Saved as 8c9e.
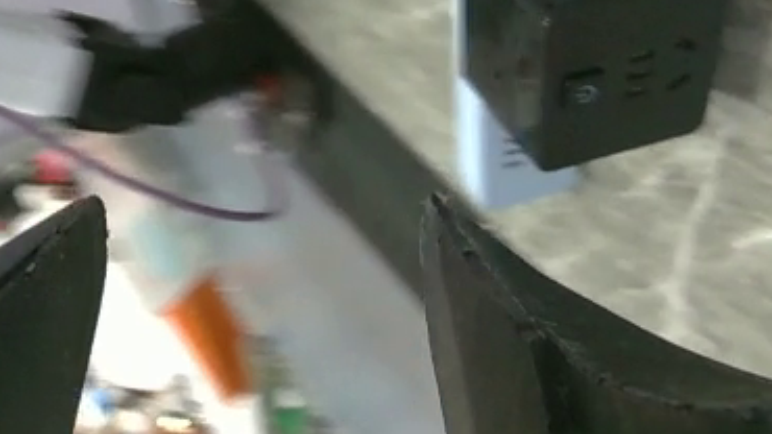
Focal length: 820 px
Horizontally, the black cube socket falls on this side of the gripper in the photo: right
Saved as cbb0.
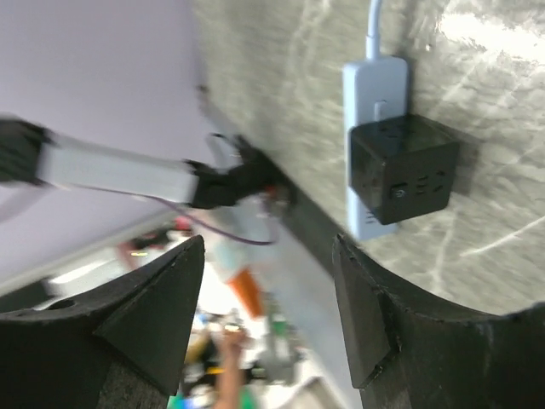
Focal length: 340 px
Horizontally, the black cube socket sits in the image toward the right.
